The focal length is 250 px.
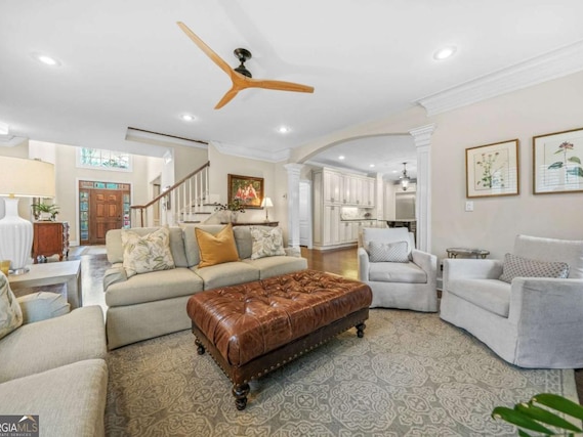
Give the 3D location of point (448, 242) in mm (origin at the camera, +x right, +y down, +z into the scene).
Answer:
(1971, 292, 3082)

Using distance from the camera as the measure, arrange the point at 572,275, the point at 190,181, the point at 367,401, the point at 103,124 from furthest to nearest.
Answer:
the point at 190,181, the point at 103,124, the point at 572,275, the point at 367,401

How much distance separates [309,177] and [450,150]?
175 inches

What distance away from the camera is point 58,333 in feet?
4.37

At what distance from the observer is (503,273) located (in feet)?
7.16

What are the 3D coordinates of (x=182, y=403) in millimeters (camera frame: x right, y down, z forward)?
(-617, 1064, 1481)

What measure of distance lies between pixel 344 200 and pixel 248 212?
10.2 feet

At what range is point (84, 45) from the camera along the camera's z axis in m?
2.23

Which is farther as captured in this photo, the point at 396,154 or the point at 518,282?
the point at 396,154

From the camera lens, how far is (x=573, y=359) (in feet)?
5.29

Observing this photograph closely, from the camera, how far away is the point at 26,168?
1850mm

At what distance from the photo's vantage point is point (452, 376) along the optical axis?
1622 mm

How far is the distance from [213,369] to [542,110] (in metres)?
3.75

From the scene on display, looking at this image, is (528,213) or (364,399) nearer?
(364,399)

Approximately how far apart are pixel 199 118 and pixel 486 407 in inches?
172

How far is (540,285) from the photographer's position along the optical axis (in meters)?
1.60

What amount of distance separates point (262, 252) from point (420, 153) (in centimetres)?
247

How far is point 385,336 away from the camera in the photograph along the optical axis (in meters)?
2.16

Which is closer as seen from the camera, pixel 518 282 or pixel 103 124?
pixel 518 282

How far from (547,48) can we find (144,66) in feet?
12.2

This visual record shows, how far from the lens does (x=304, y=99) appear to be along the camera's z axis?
3.19m

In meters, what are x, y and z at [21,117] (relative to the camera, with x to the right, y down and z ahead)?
(-3.87, -1.46, 3.80)

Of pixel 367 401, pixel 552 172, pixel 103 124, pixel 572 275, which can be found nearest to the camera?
pixel 367 401
